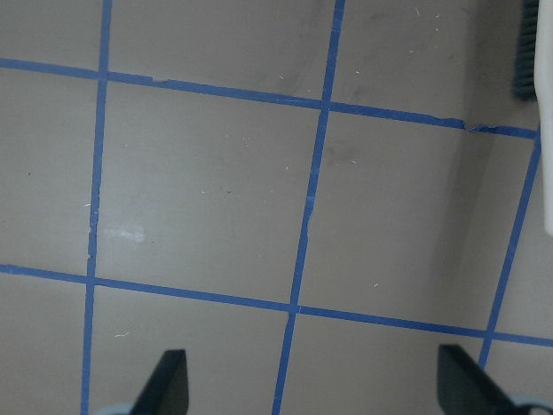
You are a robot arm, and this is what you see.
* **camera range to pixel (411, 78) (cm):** 43.8
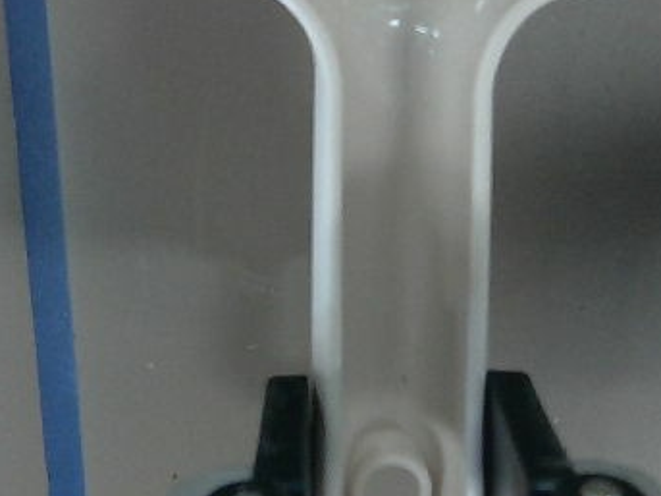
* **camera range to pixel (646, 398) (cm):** 24.3
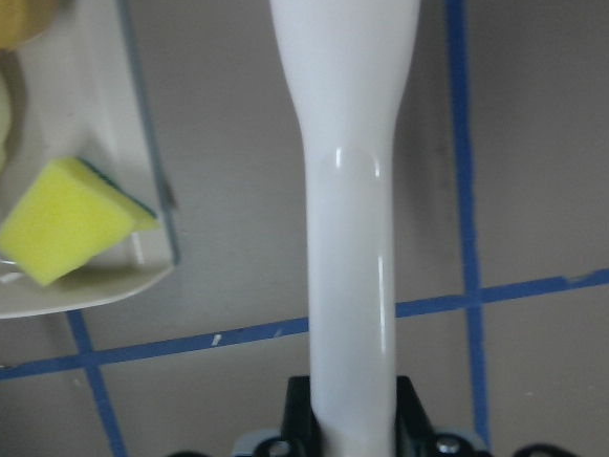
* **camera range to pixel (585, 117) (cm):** 25.9
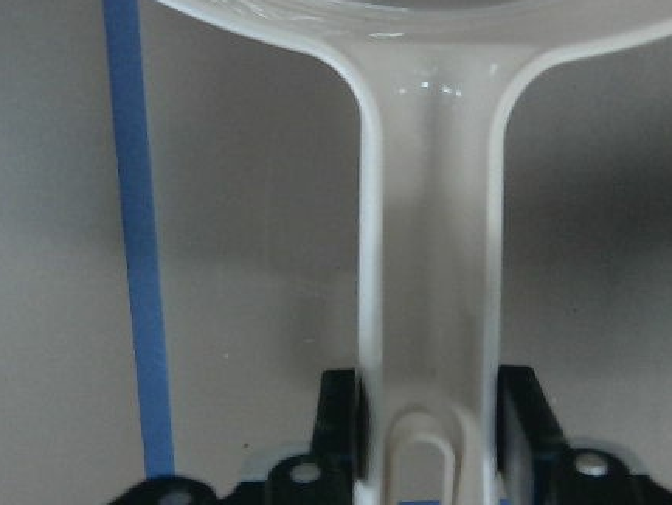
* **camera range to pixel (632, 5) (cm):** 18.1
